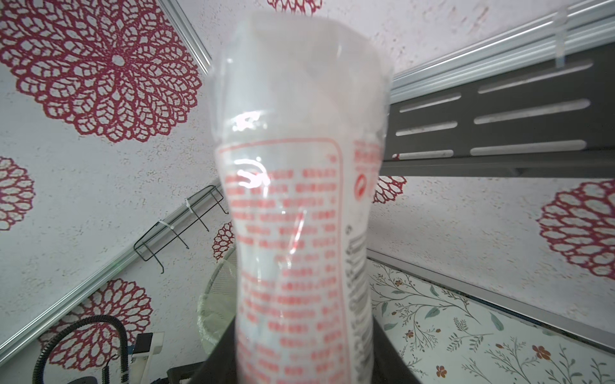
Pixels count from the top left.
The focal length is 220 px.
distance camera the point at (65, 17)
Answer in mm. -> 486 millimeters
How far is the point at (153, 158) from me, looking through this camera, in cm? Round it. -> 60 centimeters
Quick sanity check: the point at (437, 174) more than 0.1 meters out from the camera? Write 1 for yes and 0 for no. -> 1
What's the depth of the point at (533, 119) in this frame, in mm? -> 199 millimeters
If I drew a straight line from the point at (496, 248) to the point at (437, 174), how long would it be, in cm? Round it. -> 26 centimeters
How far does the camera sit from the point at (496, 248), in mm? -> 387 millimeters
